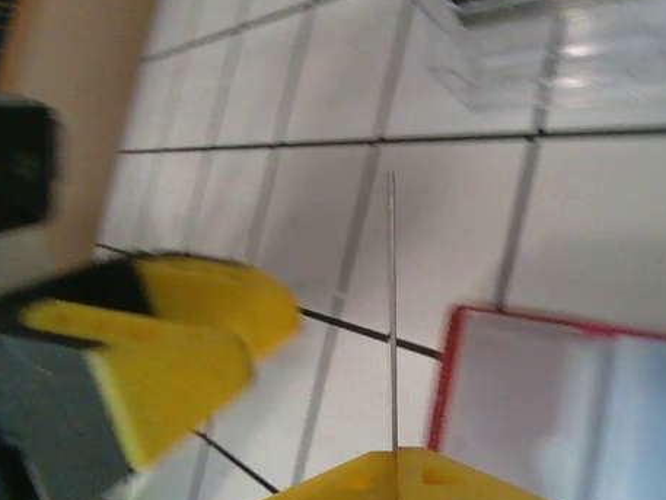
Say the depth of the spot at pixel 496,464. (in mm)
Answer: Approximately 209 mm.
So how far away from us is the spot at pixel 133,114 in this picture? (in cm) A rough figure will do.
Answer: That's 63 cm.
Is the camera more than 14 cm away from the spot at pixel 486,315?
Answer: Yep
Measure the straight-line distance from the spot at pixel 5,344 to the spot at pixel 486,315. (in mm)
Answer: Close to 166 mm.
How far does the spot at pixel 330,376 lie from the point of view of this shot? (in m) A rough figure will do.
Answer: 0.30 m or so.
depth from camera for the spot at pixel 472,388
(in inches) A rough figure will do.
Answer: Around 9 in.
